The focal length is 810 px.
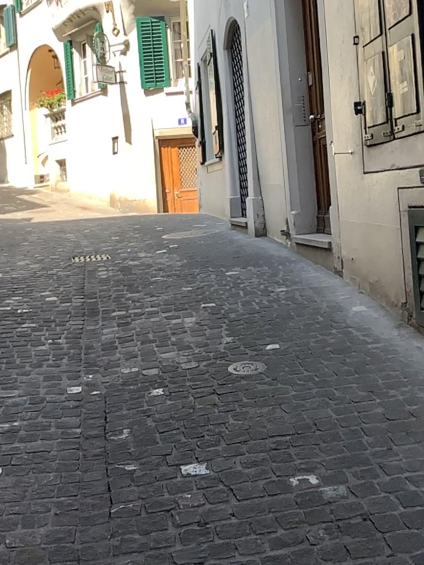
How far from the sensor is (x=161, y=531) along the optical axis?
8.57 feet

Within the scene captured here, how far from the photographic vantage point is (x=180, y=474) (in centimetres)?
297

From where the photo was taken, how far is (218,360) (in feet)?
13.7

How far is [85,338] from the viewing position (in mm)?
4695

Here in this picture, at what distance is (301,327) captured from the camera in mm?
4640

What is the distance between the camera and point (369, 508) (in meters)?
2.64

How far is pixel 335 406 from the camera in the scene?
3.46m

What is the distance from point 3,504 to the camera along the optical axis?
2831mm

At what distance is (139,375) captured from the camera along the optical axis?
4.02 meters
